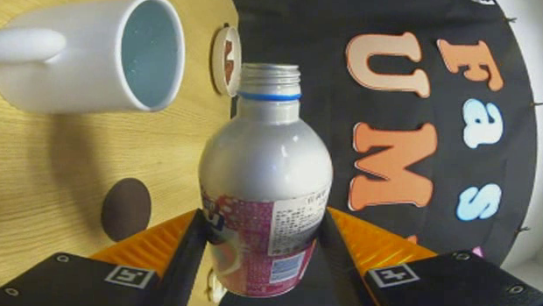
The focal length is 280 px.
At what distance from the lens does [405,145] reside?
64.7 cm

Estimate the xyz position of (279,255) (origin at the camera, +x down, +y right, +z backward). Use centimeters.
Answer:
(5.8, 0.5, -12.9)

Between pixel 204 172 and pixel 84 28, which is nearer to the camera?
pixel 84 28

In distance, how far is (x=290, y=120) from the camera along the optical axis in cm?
11.6

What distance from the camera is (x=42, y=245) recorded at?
117 mm

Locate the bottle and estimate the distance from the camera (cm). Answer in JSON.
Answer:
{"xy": [265, 171], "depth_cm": 10.9}

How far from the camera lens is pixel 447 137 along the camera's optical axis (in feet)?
2.077

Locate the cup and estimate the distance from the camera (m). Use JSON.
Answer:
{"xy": [99, 54], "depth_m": 0.078}

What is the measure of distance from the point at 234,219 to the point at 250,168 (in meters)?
0.029

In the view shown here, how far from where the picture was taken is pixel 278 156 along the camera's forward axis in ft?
0.361

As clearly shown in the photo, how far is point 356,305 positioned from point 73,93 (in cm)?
13.7

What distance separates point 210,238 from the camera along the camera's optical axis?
0.139 m

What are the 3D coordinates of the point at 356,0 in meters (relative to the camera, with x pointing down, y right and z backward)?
(-0.457, 0.238, -0.628)

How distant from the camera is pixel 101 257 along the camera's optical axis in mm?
90

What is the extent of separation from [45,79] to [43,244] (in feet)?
0.383

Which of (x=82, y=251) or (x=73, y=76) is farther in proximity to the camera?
(x=82, y=251)

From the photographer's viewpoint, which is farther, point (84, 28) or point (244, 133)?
point (244, 133)

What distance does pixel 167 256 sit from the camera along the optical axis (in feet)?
0.333

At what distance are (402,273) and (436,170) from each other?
2.228 feet
